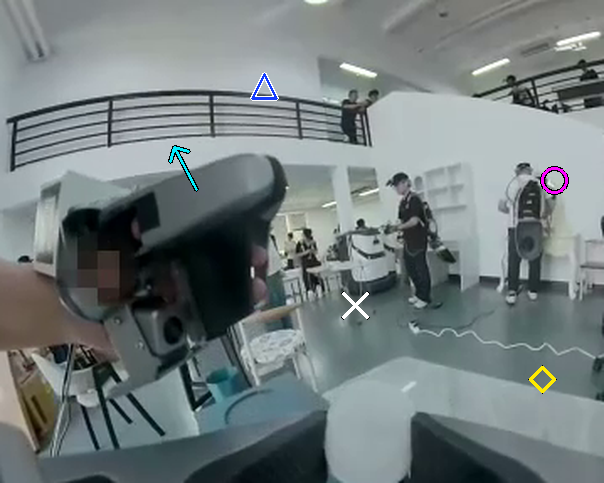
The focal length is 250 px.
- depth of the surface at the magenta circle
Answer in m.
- Close to 2.24 m.
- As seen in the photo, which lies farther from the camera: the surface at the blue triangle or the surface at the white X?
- The surface at the blue triangle.
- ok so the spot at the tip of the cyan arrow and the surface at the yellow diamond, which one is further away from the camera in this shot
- The spot at the tip of the cyan arrow, by depth.
